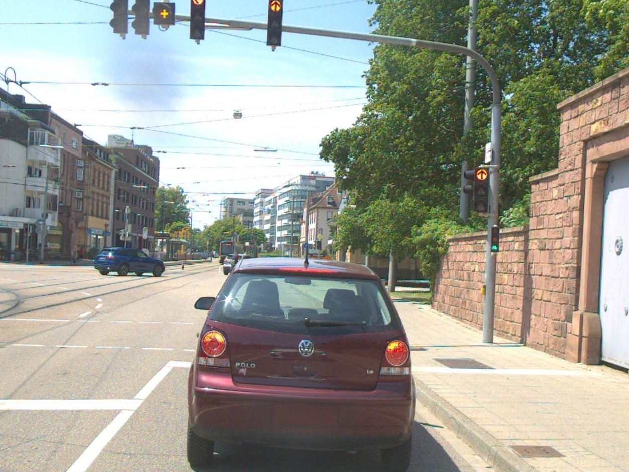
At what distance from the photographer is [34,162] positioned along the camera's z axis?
77.4m

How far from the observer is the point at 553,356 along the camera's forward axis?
12.9 meters

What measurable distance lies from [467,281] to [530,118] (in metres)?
5.06

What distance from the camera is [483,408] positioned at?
789 centimetres

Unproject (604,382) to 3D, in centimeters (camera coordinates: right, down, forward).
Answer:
(356, 172, 1001)

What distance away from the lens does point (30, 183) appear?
75.1m

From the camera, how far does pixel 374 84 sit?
2849cm

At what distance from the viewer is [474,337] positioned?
53.2 feet

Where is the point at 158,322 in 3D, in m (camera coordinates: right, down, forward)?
(-3.31, 1.74, 17.09)

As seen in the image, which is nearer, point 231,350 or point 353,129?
point 231,350

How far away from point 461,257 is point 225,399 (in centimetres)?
1572

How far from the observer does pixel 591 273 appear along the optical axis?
12.2 meters

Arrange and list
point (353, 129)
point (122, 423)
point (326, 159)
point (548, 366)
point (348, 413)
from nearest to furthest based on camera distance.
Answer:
point (348, 413) < point (122, 423) < point (548, 366) < point (353, 129) < point (326, 159)

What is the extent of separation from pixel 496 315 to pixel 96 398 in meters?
10.7

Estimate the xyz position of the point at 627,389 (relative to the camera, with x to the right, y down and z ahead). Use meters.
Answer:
(3.62, 1.69, 9.42)

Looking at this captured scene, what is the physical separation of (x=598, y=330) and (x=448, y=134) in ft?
52.4

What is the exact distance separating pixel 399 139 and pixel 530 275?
10.5 metres

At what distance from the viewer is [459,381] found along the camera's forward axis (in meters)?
9.70

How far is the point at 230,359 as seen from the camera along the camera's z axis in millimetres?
5484

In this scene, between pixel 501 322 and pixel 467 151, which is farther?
pixel 467 151

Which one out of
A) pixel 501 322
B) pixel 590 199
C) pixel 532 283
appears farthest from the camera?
pixel 501 322

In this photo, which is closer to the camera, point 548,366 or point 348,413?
point 348,413

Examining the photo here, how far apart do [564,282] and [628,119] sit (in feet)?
9.93
